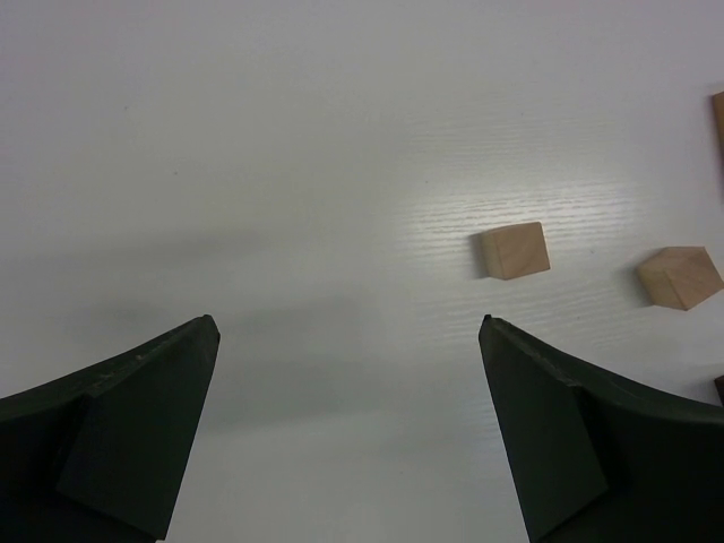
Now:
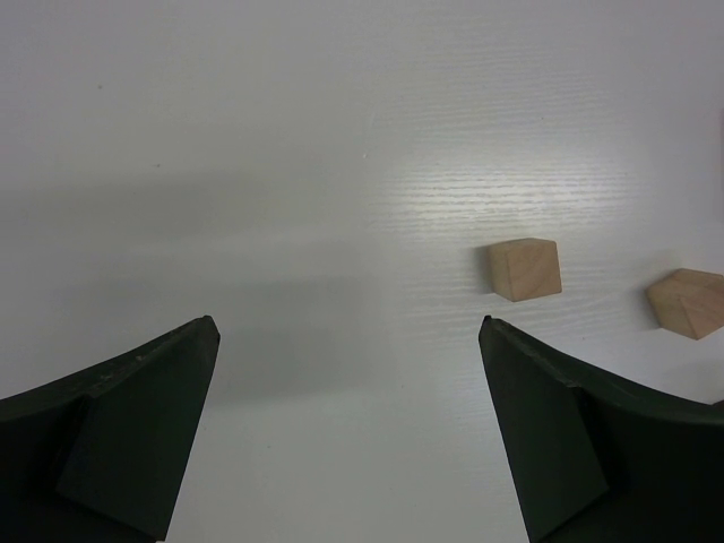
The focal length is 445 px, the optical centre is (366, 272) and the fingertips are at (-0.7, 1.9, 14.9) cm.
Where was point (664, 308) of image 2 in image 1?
[653, 284]
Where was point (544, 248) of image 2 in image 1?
[530, 228]
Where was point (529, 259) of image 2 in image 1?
[517, 239]
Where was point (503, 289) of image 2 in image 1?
[495, 269]
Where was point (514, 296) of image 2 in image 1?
[505, 275]
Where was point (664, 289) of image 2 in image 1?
[652, 265]
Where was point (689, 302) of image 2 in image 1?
[674, 274]
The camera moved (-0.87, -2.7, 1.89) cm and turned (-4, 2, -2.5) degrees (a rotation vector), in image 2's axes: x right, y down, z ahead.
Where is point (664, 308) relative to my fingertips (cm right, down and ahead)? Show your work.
Match in image 1: (653, 284)
Lens distortion: small
With the camera's turn undone = (653, 284) rotated by (4, -2, 2.5) degrees = (631, 265)
Shift in y = 265 - 308 = -43 px
Pixels from centre = 265 - 272 = -7 px
Depth = (focal length * move down - pixels from centre * move ahead) / shift = (445 * (-2.7) - (-7) * 1.89) / (-43) = (-1201.5 - (-13.23)) / (-43) = -1188.27 / (-43) = 27.6 cm
Right of the camera: about 18.7 cm
Down from the camera: about 2.3 cm
Offset = (right, down, depth) - fingertips = (18.7, 2.3, 27.6) - (-0.7, 1.9, 14.9) = (19.4, 0.4, 12.7) cm
Between the fingers? no
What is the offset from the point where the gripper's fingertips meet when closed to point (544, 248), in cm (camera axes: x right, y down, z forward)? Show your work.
Match in image 1: (530, 228)
Lens distortion: small
With the camera's turn undone = (530, 228) rotated by (4, -2, 2.5) degrees = (516, 204)
Shift in y = 204 - 248 = -44 px
Pixels from centre = 204 - 272 = -68 px
Depth = (focal length * move down - pixels from centre * move ahead) / shift = (445 * (-2.7) - (-68) * 1.89) / (-44) = (-1201.5 - (-128.52)) / (-44) = -1072.98 / (-44) = 24.4 cm
Right of the camera = (x - centre x) * depth / focal length = (544 - 366) * 24.4 / 445 = 9.8 cm
Down from the camera = (y - centre y) * depth / focal length = (248 - 272) * 24.4 / 445 = -1.3 cm
Offset = (right, down, depth) - fingertips = (9.8, -1.3, 24.4) - (-0.7, 1.9, 14.9) = (10.5, -3.2, 9.5) cm
Between the fingers? no
